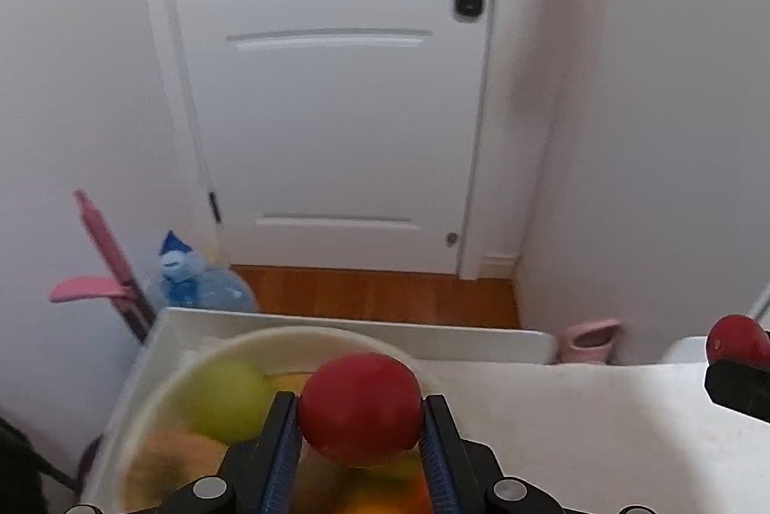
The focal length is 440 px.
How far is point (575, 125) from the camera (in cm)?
84.6
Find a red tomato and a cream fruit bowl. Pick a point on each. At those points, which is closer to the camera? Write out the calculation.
Red tomato: at (360, 418), depth ≈ 10.4 cm
Cream fruit bowl: at (164, 399), depth ≈ 23.9 cm
Depths: 10.4 < 23.9
Closer to the camera: red tomato
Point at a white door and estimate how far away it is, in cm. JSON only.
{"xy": [335, 69], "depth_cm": 95.1}
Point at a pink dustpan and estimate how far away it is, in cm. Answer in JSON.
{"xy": [97, 284], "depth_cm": 41.2}
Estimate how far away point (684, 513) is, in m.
0.204
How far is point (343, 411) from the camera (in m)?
0.104
